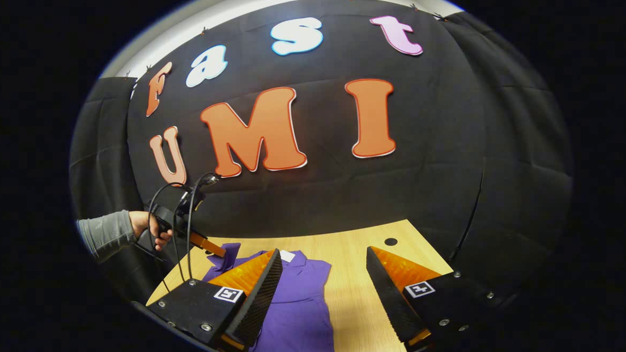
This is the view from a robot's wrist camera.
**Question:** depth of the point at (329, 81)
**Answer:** 45.7 centimetres.

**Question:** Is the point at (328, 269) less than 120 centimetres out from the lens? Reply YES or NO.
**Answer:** YES.

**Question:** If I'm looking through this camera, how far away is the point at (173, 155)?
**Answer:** 55.8 centimetres.

